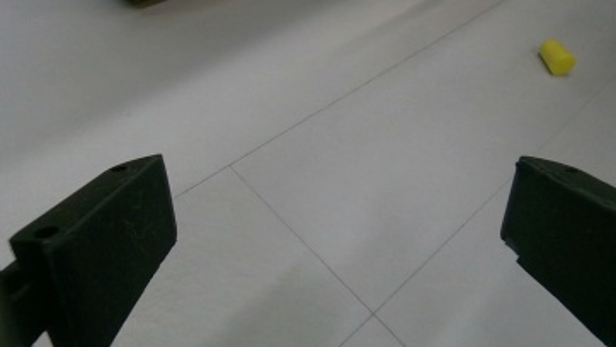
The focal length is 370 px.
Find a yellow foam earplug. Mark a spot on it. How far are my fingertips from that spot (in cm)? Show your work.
Where the fingertips would meet: at (329, 188), depth ≈ 10.8 cm
Yellow foam earplug: at (560, 60), depth ≈ 21.4 cm
Ahead = object depth − fingertip depth = 21.4 − 10.8 = 10.6 cm
Right of the fingertips ≈ 14.0 cm
Down from the fingertips ≈ -8.0 cm
Total distance = √(ahead² + right² + down²) = √(10.6² + 14.0² + (-8.0)²) = 19.3 cm
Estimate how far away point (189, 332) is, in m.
0.131
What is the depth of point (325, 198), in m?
0.166
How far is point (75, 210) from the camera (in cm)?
6.8
